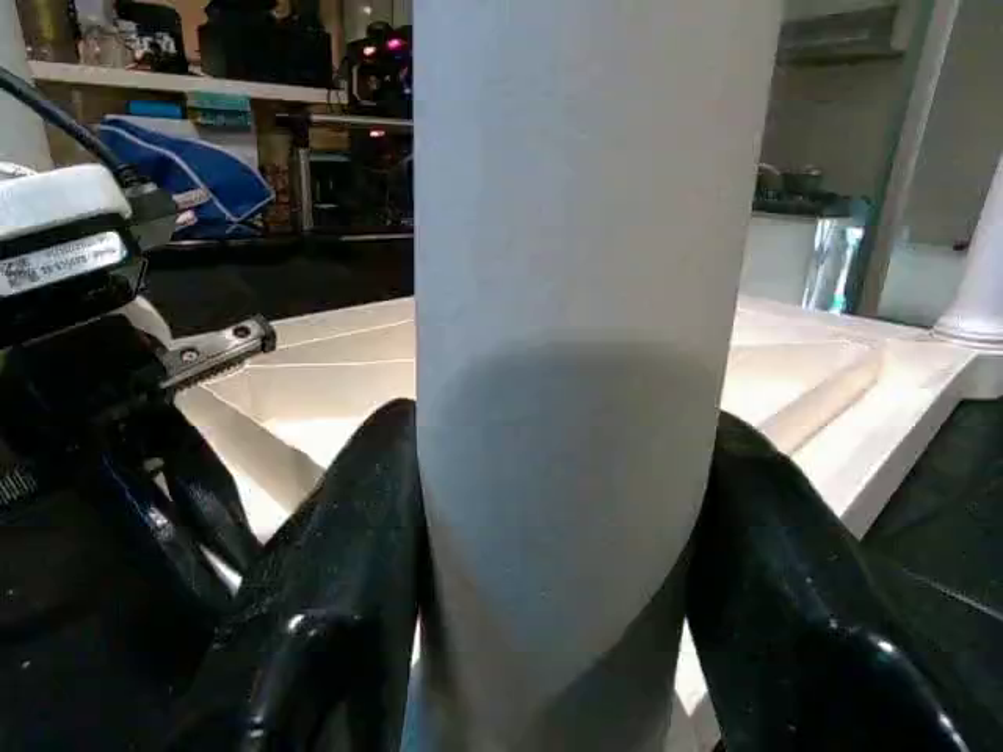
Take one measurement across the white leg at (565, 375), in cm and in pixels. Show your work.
True span ≈ 3.1 cm
Opposite edges: (419, 375), (721, 376)
Apparent span = √((721 - 419)² + (376 - 375)²) = 302 px
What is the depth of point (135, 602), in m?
0.221
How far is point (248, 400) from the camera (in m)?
0.358
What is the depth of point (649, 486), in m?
0.061
